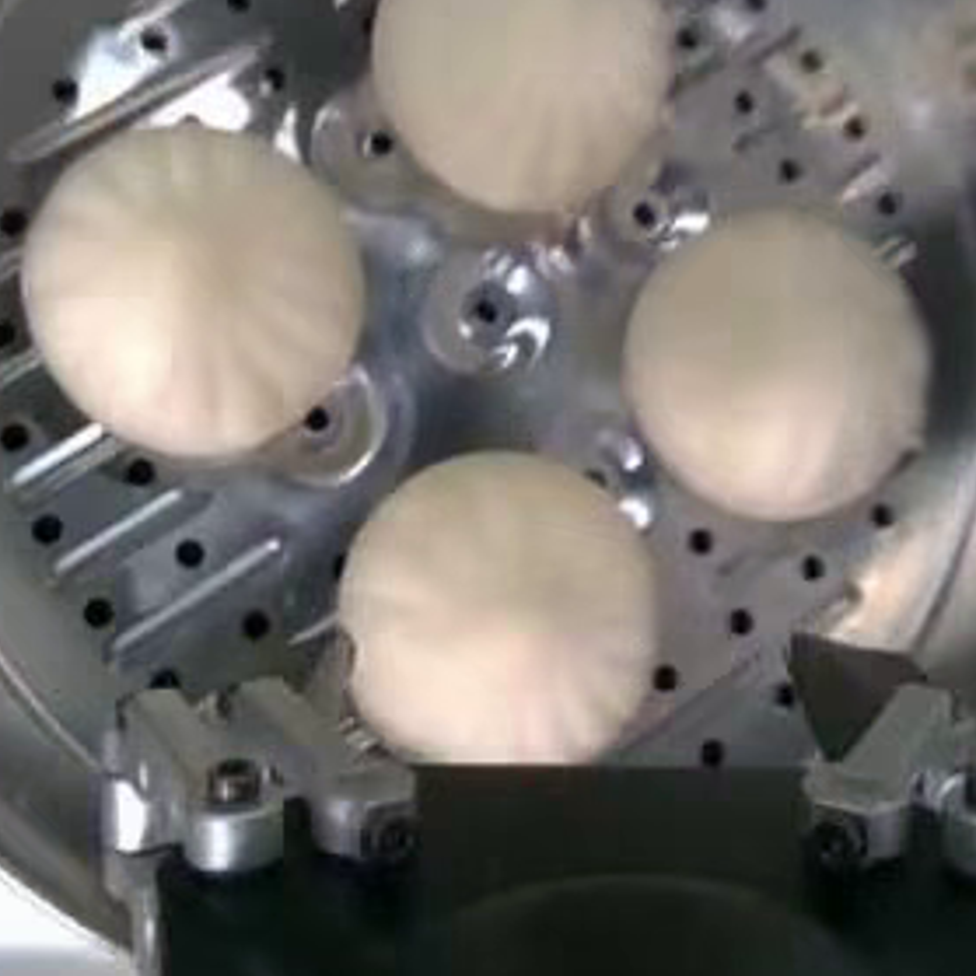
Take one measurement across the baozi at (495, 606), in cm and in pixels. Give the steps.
Actual size ≈ 6.9 cm
Endpoints: (341, 606), (655, 606)
Size in pixels = 655 - 341 = 314 px
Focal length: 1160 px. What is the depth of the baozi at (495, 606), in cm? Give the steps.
Distance from the camera = focal length * actual size / size in pixels = 1160 * 6.9 / 314 = 25.5 cm
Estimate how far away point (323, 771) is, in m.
0.15
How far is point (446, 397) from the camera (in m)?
0.29
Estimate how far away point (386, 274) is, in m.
0.30
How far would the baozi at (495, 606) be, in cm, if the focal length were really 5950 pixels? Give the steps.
Distance from the camera = focal length * actual size / size in pixels = 5950 * 6.9 / 314 = 130.7 cm
